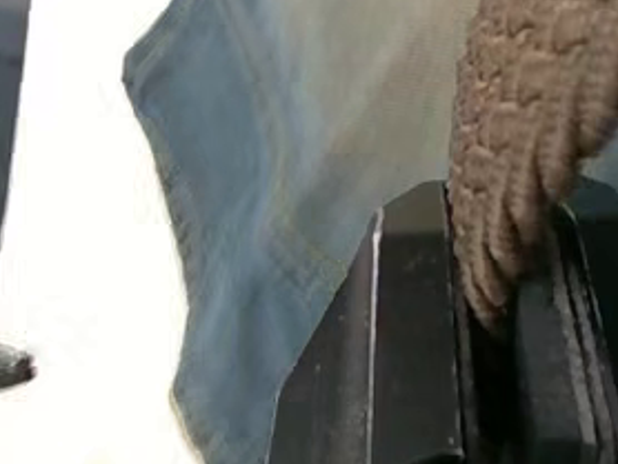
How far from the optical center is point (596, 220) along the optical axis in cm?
7.2

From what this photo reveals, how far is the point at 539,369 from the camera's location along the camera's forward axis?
6.2cm

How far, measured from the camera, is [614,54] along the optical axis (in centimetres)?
5.9

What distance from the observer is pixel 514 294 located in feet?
0.222

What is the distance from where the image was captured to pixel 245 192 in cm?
27.8

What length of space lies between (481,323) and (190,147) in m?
0.283

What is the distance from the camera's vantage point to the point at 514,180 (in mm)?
66

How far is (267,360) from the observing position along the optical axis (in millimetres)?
235

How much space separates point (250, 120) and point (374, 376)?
0.233m

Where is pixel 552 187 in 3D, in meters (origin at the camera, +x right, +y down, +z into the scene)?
(0.018, -0.003, 0.064)

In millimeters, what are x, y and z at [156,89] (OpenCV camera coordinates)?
(-65, -62, 393)

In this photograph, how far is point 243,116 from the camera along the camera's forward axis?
29.9 cm

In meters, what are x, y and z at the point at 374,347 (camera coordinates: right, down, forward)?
(0.005, 0.008, 0.065)

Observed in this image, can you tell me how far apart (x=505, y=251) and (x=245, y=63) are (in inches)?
9.87

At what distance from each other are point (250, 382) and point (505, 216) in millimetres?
181

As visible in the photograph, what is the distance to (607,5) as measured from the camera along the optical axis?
0.200ft

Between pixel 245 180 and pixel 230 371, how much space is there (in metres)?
0.062
